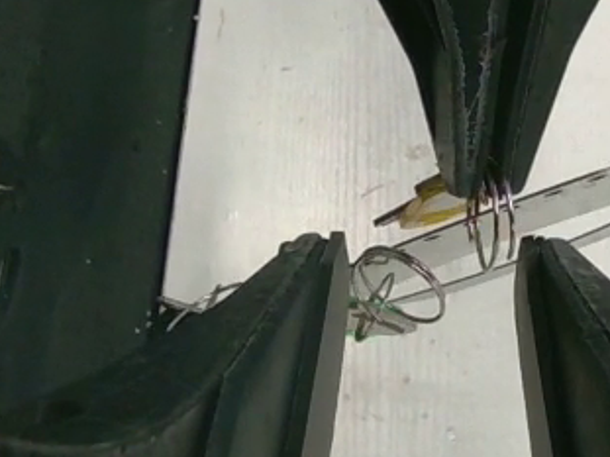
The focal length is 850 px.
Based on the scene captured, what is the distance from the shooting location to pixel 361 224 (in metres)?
0.394

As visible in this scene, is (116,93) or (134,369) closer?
(134,369)

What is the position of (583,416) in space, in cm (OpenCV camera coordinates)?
(2.9, 1.9, 8.6)

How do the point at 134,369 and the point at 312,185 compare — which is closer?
the point at 134,369

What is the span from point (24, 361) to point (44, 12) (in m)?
0.148

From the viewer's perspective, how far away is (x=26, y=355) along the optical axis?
1.186 feet

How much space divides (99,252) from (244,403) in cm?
29.9

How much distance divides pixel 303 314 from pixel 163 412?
1.60 inches

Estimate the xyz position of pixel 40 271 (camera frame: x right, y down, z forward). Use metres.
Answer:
(-0.104, 0.016, 0.367)

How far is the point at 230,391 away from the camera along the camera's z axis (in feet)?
0.275

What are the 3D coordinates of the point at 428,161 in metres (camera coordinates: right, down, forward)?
(0.060, -0.032, 0.404)

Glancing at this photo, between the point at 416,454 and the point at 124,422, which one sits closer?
the point at 124,422

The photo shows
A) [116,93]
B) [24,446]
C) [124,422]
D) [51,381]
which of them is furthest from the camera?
[116,93]

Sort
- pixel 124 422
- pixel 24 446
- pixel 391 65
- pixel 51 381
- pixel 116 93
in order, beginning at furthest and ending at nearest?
1. pixel 391 65
2. pixel 116 93
3. pixel 51 381
4. pixel 124 422
5. pixel 24 446

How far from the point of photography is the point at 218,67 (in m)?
0.397

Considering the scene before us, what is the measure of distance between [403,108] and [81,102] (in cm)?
14.4

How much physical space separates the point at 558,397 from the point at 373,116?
310 mm

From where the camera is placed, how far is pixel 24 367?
36.0 cm

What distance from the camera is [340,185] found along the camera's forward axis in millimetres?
395

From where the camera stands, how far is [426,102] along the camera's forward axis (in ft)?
0.550

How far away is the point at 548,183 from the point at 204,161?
0.543 feet

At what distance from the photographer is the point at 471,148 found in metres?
0.157

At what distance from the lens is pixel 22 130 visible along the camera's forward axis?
376 millimetres
